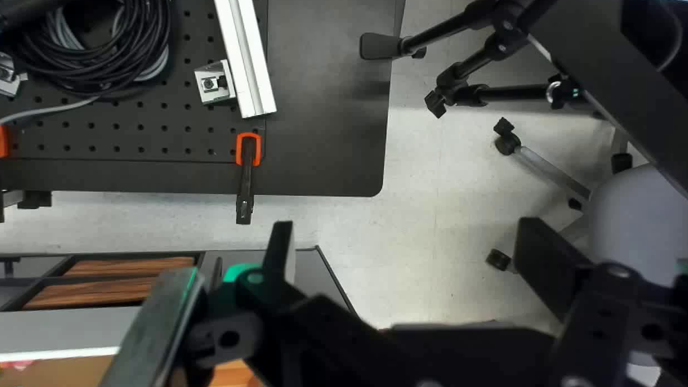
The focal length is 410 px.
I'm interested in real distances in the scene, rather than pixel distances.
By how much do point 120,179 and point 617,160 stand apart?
4.654 feet

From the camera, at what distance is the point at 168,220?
1.16m

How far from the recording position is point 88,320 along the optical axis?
28.81 inches

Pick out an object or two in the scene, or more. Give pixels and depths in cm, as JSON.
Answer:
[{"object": "grey chair seat", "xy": [645, 219], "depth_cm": 87.9}, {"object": "bar clamp", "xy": [246, 172], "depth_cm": 59.3}, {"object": "jointed black stand", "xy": [443, 32], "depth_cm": 49.1}, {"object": "perforated black tabletop", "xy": [327, 154], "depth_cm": 63.9}]

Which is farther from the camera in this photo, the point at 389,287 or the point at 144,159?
the point at 389,287

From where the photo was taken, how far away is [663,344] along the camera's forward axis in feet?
0.38

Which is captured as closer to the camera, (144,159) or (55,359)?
(144,159)

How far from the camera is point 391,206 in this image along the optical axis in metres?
1.28

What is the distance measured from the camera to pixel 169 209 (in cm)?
115.3

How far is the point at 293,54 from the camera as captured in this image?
603 mm

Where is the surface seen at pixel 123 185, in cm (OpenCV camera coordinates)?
(-30.7, -1.1, 57.1)

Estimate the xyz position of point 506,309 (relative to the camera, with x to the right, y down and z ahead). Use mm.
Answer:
(564, 403, 1419)

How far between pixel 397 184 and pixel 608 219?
564 mm

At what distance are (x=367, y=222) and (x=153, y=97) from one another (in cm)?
82.3

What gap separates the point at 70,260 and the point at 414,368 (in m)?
1.25

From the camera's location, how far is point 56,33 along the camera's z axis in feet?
1.65

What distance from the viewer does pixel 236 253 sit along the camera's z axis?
1175mm

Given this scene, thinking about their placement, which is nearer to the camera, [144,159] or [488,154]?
[144,159]
